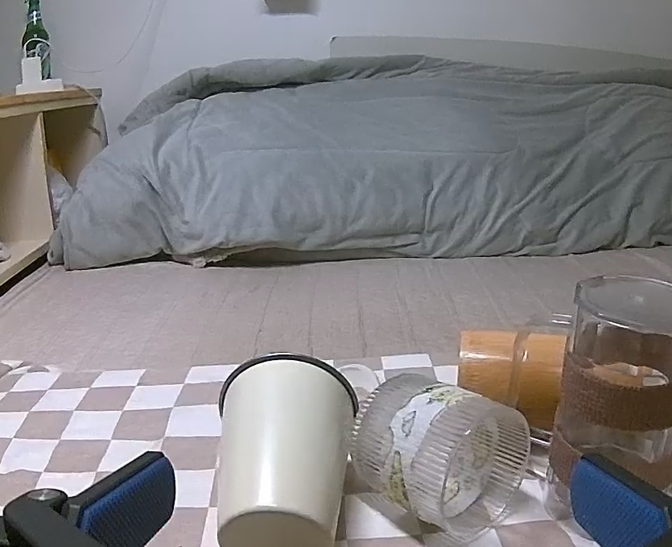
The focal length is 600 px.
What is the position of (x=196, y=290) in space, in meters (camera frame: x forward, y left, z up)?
(0.929, 0.218, -0.025)

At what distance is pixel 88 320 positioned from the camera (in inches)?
31.57

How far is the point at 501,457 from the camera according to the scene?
1.003ft

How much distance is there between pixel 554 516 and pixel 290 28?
1.292 metres

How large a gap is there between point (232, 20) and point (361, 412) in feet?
4.096

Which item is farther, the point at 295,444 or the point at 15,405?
the point at 15,405

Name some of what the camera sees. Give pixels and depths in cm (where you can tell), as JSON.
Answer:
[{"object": "ribbed glass", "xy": [443, 455]}, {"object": "checkered cloth", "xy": [69, 415], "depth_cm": 43.2}]

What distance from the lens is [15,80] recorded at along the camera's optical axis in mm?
1337

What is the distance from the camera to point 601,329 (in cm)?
26.7

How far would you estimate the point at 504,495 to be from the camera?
313 mm

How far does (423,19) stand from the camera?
1357mm

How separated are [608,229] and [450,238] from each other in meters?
0.318

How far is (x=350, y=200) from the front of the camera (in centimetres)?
104.7

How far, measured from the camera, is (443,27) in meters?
1.364

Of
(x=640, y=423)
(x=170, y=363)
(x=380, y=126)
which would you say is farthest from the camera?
(x=380, y=126)

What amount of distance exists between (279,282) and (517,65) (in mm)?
852

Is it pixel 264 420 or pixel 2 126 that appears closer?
pixel 264 420

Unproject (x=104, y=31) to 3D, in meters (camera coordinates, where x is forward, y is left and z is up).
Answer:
(1.326, 0.574, 0.600)
